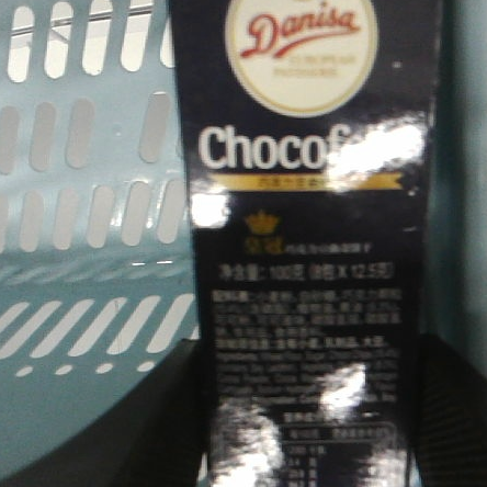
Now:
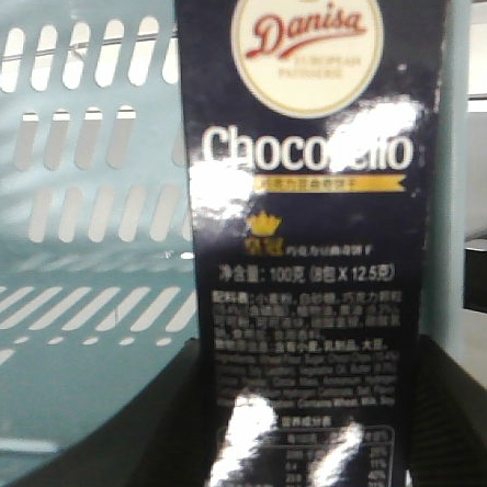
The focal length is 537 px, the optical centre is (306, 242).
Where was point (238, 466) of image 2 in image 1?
moved
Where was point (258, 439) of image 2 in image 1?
moved
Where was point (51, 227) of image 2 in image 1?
[10, 236]
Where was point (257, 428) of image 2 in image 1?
moved
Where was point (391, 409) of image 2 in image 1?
moved
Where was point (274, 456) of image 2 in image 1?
moved
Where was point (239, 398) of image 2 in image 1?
moved
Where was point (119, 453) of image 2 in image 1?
on the gripper
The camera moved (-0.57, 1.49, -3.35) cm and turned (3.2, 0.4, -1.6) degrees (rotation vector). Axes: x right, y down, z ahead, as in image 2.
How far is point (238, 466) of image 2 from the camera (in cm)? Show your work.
Match in image 1: it moved, so can't triangulate
Estimated depth ≈ 10.7 cm
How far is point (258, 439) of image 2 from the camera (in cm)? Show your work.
Match in image 1: it moved, so can't triangulate
Estimated depth ≈ 10.4 cm
